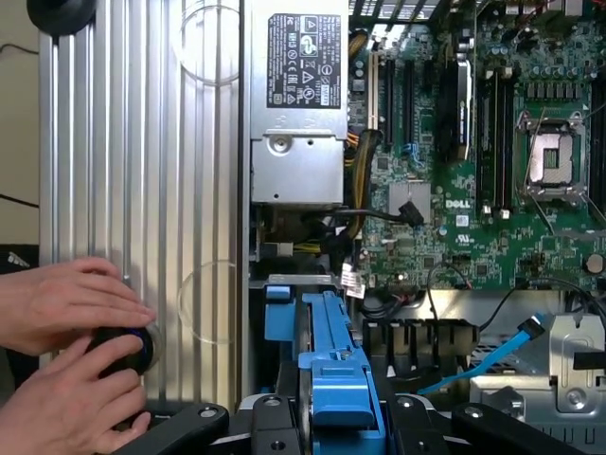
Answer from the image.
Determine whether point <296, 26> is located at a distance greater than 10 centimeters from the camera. yes
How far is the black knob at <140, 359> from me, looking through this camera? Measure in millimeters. 386 millimeters.
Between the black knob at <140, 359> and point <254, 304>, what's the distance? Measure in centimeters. Around 18.9 centimeters, point to point.
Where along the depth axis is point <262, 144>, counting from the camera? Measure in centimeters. Depth: 25.5 centimeters.
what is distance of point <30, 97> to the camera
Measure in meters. Its depth is about 1.277 meters.
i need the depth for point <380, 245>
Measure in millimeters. Roughly 405 millimeters.
